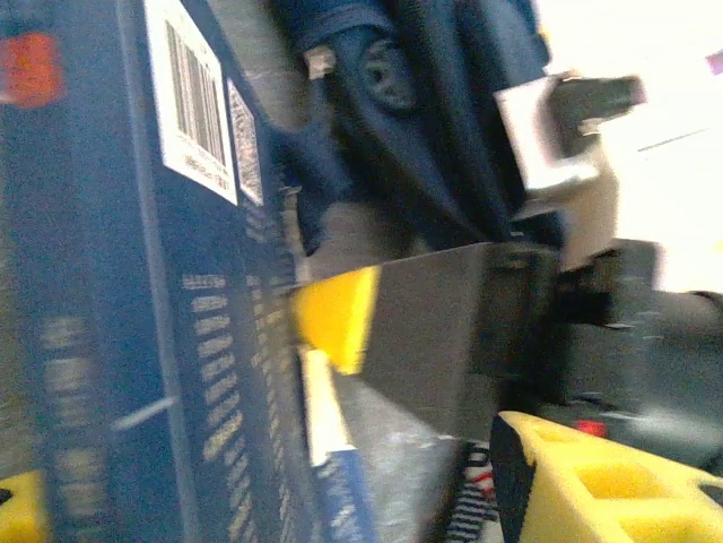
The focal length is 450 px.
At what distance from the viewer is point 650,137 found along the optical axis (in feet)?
2.58

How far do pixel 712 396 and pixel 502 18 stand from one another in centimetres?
19.3

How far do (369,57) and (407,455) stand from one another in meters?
0.18

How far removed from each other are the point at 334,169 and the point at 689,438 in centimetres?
15.3

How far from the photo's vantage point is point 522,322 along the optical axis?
0.13 metres

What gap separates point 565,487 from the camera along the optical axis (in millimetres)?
62

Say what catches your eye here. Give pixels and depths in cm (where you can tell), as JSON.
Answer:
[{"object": "bag", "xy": [453, 148], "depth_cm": 21.1}, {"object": "book", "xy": [103, 283]}]

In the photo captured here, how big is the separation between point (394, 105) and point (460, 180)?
0.05 metres

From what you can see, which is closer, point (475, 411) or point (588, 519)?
point (588, 519)

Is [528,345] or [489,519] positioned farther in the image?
[489,519]

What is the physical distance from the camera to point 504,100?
0.515 ft

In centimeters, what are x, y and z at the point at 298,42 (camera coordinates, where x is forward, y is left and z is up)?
(18.9, 2.4, 9.8)

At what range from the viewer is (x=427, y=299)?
132 mm

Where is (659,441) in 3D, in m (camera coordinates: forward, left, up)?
(0.122, -0.084, -0.047)

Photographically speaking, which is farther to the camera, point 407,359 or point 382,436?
point 382,436

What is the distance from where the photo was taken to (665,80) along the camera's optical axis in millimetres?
662

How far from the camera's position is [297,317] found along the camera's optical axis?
159mm

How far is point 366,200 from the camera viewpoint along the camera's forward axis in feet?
0.73
